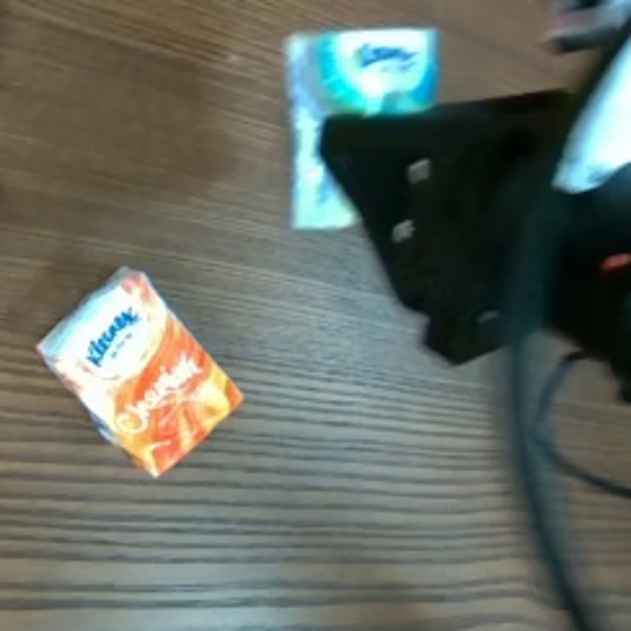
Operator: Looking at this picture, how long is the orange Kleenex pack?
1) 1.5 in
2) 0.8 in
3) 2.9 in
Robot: 3) 2.9 in
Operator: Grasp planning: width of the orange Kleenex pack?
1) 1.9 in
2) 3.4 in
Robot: 1) 1.9 in
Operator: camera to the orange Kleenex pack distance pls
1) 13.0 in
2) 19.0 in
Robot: 1) 13.0 in
